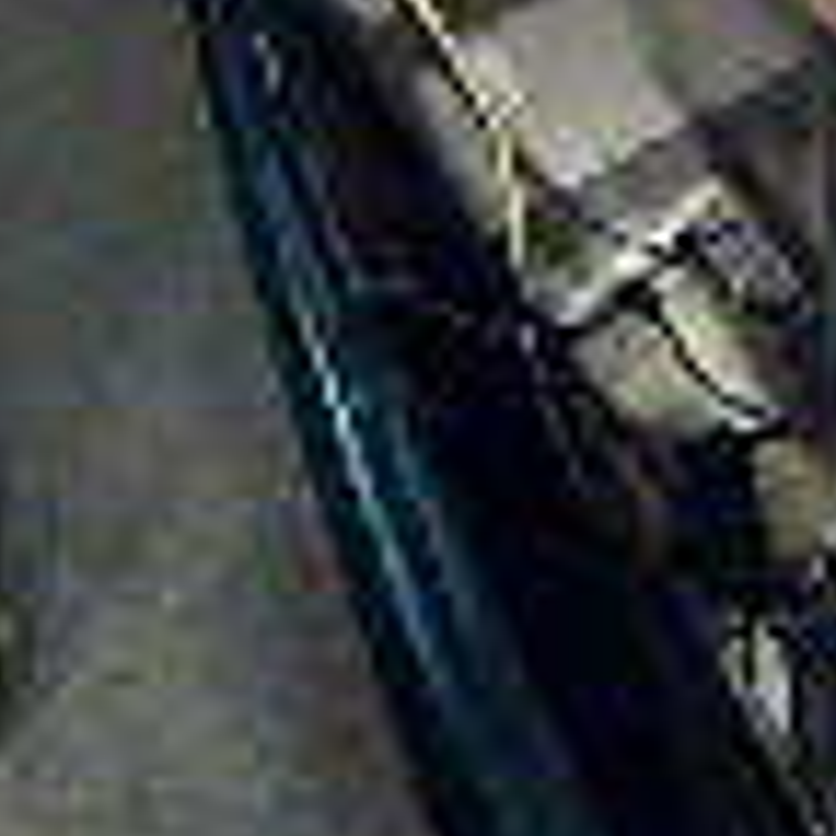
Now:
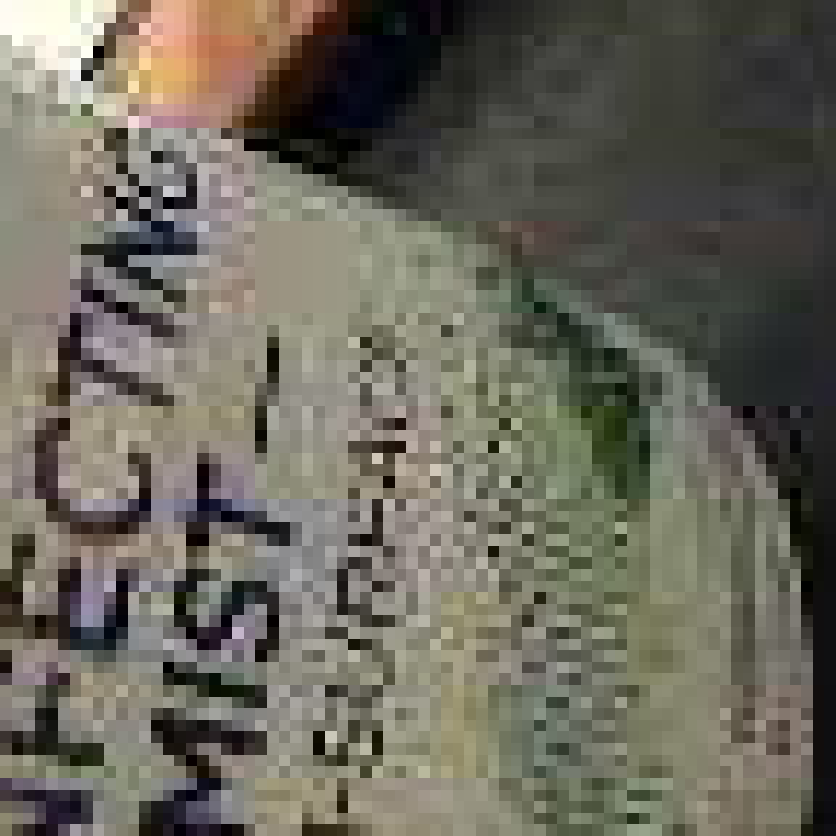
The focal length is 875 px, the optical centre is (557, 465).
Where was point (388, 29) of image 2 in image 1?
out of view
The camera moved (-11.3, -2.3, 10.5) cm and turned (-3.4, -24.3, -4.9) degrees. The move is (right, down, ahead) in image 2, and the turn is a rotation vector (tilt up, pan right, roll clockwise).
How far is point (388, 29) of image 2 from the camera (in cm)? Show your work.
Same point in image 1: out of view, so can't triangulate
Depth ≈ 26.9 cm
